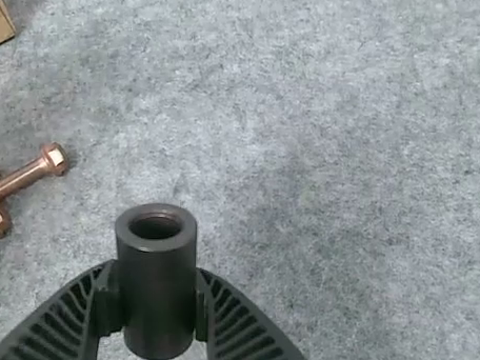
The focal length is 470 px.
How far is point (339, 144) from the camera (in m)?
0.255
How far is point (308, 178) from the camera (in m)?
0.249
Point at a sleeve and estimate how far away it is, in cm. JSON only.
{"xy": [156, 252], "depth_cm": 10.8}
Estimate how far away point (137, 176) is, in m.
0.261
